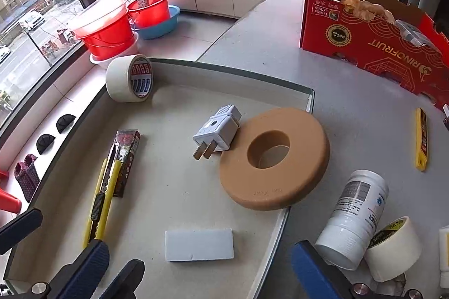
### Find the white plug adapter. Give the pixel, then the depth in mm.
(217, 135), 162 millimeters

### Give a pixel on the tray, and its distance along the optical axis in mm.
(284, 219), 132 millimeters

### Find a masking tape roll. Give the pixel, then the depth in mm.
(129, 78), 191 millimeters

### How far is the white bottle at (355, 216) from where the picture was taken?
about 121 millimeters

